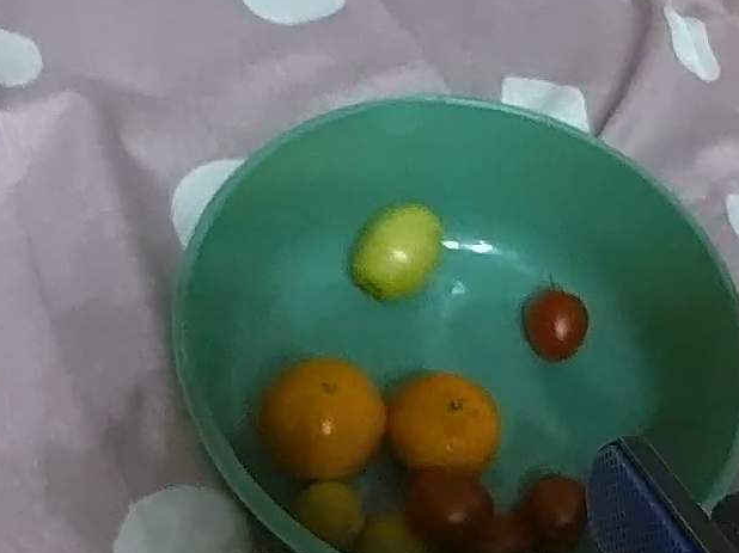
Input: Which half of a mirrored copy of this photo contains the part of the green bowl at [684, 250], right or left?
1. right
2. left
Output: 2
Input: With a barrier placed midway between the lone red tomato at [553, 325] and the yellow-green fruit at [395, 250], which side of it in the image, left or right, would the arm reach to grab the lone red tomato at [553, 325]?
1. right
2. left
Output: 1
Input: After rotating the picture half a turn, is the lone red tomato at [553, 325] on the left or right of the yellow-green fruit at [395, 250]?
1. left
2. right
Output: 1
